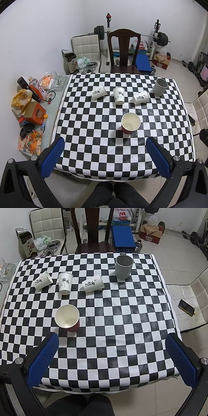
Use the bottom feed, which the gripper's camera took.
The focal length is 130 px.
How far is the checkered table at pixel x=123, y=342 from me, looking through this camera? Measure in centimeters. -> 48.3 cm.
Which one is closer up, the dark wooden chair at pixel x=93, y=224 or the grey cup at pixel x=123, y=267? -> The grey cup.
Estimate the actual length of the grey cup at pixel x=123, y=267. Measure in centimeters. -> 12.5 cm.
If I'm looking through this camera, how far away is the white printed cup at pixel x=65, y=283? Measure in centimeters. -> 54.3 cm.
Distance from camera: which is greater, the phone at pixel x=186, y=307 or the red paper cup at pixel x=67, y=318? -> The phone.
